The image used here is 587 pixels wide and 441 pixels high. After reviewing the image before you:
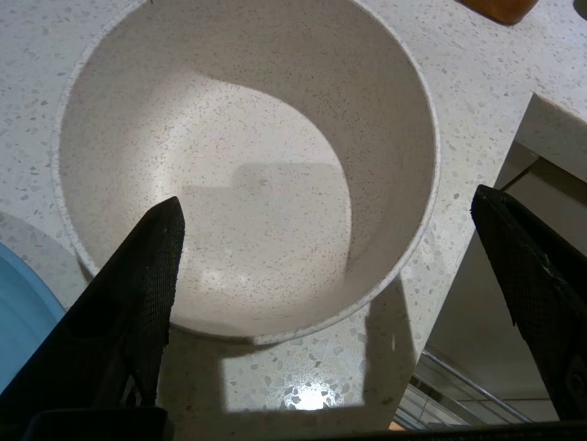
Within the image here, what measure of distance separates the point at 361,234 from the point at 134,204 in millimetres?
99

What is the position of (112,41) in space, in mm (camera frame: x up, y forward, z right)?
(68, 153, -69)

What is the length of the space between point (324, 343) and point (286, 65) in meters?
0.129

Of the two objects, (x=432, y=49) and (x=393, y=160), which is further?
(x=432, y=49)

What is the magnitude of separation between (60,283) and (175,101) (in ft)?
0.309

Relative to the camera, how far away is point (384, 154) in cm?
17.5

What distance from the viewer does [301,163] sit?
0.195 m

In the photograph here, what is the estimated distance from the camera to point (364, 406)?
6.01 inches

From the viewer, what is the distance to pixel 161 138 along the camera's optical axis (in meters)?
0.186

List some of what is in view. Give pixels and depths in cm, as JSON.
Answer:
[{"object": "cream speckled bowl", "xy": [246, 152], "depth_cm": 19.5}]

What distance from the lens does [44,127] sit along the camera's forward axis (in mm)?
192

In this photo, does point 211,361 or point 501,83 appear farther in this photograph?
point 501,83

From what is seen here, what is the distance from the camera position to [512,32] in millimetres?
262

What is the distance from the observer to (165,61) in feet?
0.577

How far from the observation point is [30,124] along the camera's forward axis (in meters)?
0.192

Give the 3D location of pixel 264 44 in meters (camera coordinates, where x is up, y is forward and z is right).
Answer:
(0.081, 0.184, -0.013)

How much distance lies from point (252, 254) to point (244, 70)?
9.1 cm
